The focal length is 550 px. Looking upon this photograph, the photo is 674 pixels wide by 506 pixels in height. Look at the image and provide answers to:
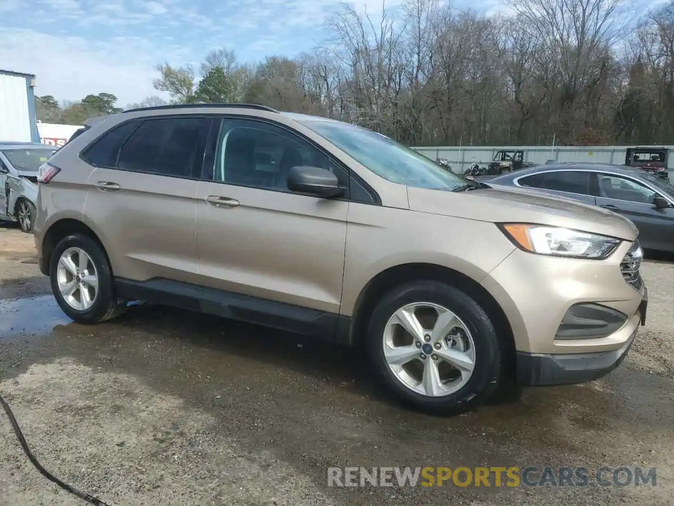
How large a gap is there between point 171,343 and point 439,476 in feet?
8.25

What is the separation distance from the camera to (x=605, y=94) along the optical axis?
42188 millimetres

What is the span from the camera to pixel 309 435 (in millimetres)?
2943

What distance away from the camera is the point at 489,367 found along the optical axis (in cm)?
292

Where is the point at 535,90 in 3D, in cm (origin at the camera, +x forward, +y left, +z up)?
(4491, -1633, 1338)

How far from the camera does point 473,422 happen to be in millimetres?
3119

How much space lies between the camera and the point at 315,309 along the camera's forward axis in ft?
11.2

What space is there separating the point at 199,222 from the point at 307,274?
0.94 metres

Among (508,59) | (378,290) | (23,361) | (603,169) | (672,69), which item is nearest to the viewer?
(378,290)

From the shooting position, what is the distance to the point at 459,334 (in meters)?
3.03

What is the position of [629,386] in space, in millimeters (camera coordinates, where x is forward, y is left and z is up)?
(3697, -1983, -905)

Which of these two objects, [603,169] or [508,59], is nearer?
[603,169]

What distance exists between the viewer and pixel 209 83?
62062 mm

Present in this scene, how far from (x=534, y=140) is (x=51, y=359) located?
45.0 m

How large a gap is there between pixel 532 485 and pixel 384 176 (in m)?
1.86

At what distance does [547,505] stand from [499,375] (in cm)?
74

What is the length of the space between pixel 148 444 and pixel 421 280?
5.58ft

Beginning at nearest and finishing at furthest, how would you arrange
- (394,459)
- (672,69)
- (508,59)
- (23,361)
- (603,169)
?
(394,459), (23,361), (603,169), (672,69), (508,59)

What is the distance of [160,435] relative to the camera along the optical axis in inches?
114

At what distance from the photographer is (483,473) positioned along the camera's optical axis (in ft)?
8.62

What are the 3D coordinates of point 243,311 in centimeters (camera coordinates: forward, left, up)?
(369, 64, -39)

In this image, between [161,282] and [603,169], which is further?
[603,169]

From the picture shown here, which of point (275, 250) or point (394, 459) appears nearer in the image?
point (394, 459)
